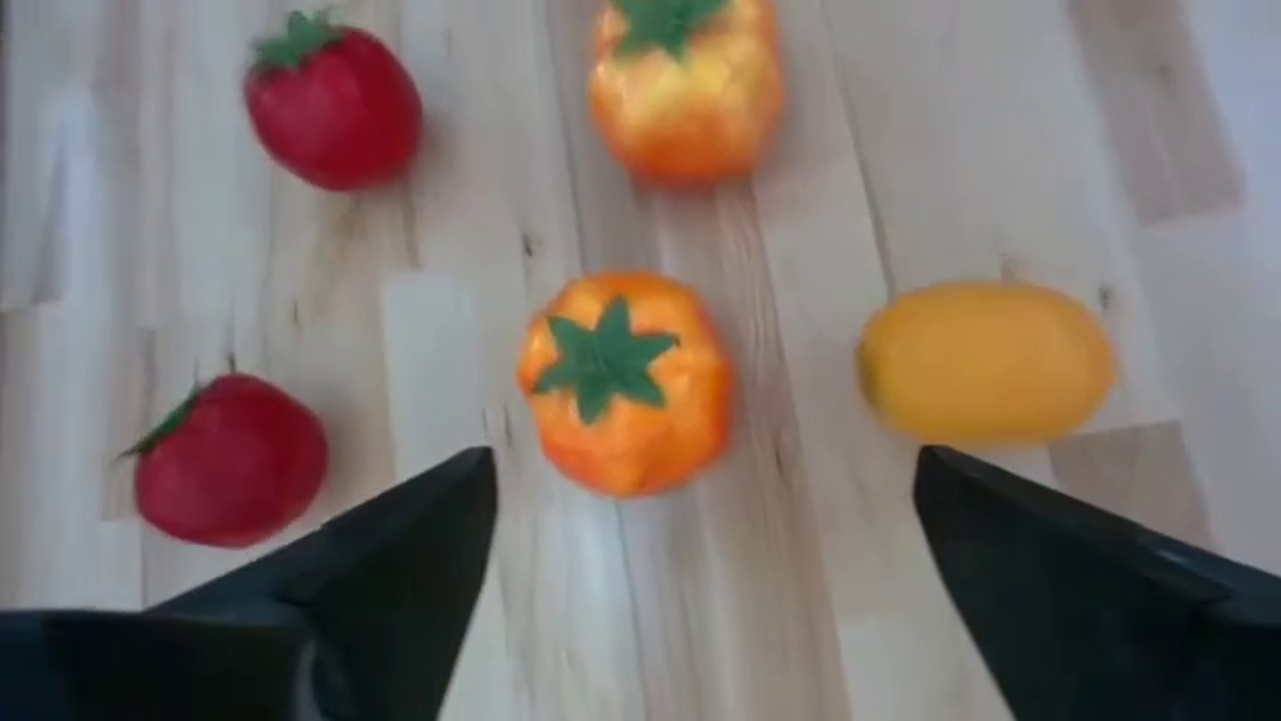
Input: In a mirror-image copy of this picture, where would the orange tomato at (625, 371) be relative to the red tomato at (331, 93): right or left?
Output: left
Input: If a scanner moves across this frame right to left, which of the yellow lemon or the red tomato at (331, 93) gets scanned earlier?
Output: the yellow lemon
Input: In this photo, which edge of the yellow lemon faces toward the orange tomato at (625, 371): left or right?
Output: left
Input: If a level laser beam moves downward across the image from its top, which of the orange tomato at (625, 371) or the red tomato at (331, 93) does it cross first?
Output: the red tomato
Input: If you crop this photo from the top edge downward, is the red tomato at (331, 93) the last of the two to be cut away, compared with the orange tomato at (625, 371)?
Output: no
